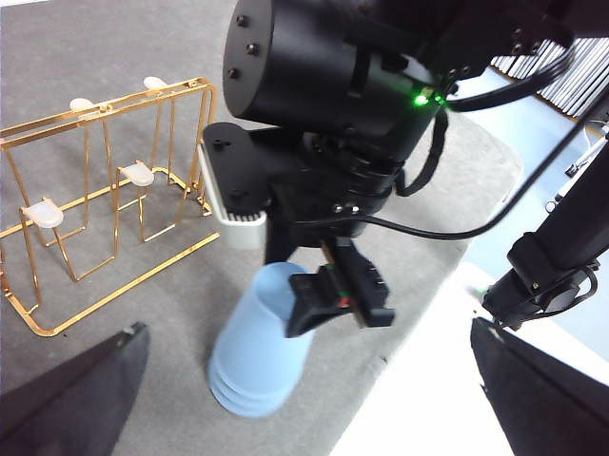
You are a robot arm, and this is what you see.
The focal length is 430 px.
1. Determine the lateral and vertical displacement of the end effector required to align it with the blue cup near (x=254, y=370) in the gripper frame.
Move the gripper 0.048 m left and 0.161 m down.
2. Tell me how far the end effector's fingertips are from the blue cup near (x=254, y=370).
0.249 m, roughly.
